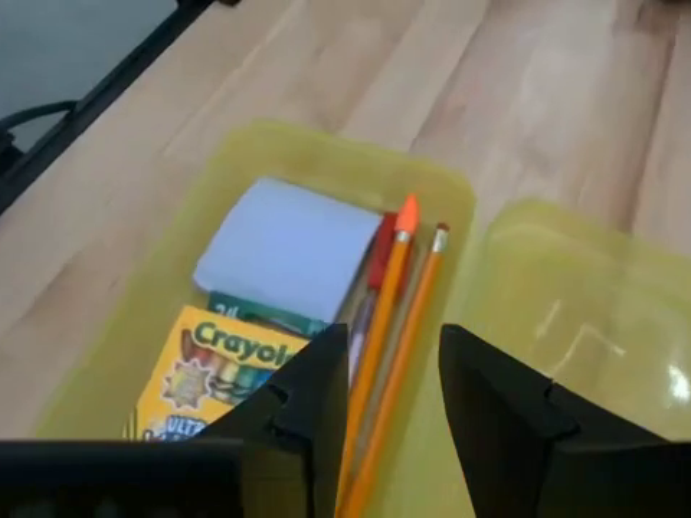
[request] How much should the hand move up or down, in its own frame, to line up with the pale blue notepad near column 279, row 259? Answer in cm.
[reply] 2.7 cm down
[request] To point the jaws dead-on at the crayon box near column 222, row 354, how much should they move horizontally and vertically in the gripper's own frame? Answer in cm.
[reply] 6.7 cm left, 5.1 cm down
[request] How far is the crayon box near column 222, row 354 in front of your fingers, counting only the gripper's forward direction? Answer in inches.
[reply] 3.0 in
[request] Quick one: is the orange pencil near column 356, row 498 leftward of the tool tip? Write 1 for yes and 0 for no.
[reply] 1
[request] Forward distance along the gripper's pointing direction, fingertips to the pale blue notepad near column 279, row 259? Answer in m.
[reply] 0.128 m
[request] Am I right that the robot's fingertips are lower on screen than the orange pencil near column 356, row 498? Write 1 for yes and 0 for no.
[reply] 0
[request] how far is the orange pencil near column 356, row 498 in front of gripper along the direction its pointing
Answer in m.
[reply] 0.051 m
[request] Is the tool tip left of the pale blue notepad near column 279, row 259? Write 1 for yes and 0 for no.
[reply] 0
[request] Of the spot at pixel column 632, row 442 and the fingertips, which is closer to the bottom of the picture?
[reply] the spot at pixel column 632, row 442
